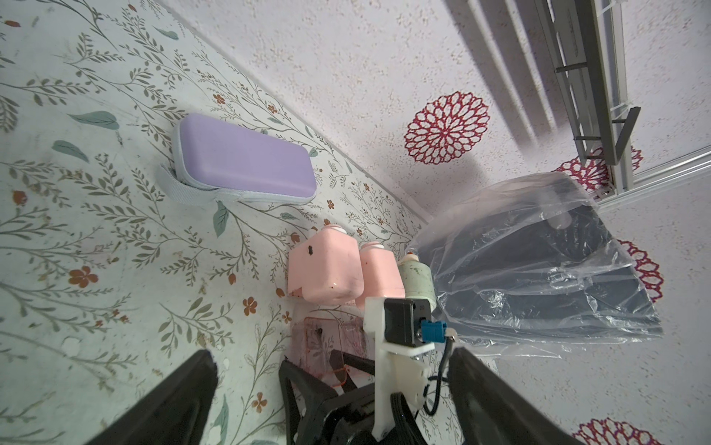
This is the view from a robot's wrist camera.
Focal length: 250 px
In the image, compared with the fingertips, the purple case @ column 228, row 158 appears higher.
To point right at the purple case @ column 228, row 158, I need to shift 107 mm to the left and 28 mm up.
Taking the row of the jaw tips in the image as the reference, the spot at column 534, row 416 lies below it.
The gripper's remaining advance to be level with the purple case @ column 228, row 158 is 180 mm.
